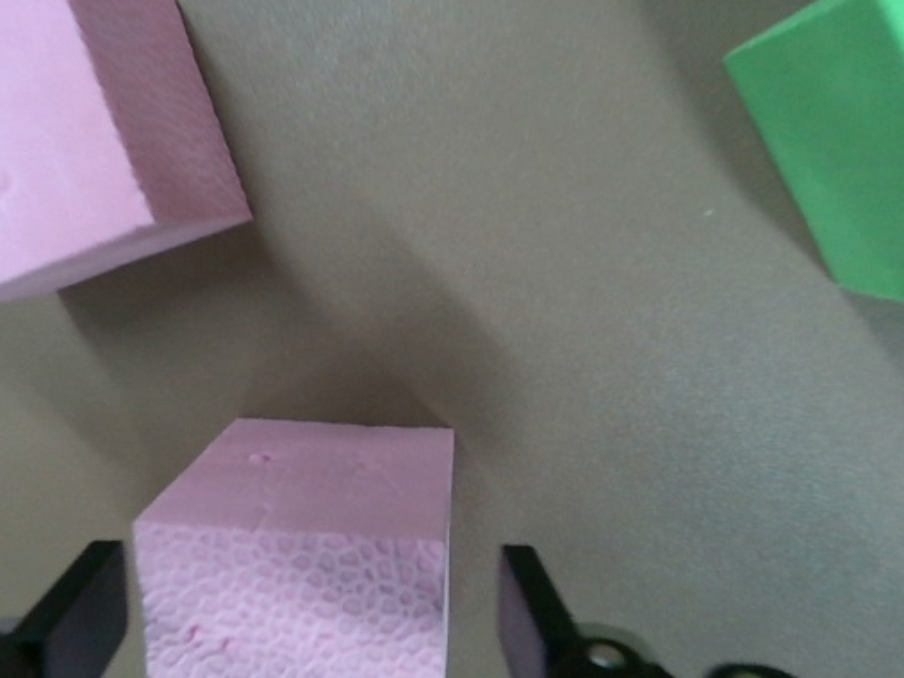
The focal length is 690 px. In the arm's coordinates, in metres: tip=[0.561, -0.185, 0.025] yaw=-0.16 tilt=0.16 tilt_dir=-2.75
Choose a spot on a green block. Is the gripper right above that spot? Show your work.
Green block: pixel (826, 82)
Going straight down, the gripper lands at: (311, 588)
Gap right in the image: about 0.100 m
Gap up in the image: about 0.109 m
Image right, in the arm's axes = (cos(yaw), sin(yaw)) = (cos(-0.16), sin(-0.16)) = (0.987, -0.159)
Image up, in the arm's axes = (-sin(yaw), cos(yaw)) = (0.159, 0.987)
Move = gap right * image right + gap up * image up = 0.100 * (0.987, -0.159) + 0.109 * (0.159, 0.987) = (0.116, 0.092) m
Target = tip + move = (0.561, -0.185) + (0.116, 0.092) = (0.677, -0.093) m
Length of the move = sqrt(0.116^2 + 0.092^2) = 0.148 m
Lined up (within 0.02 m)? 0.148 >= 0.02, so no
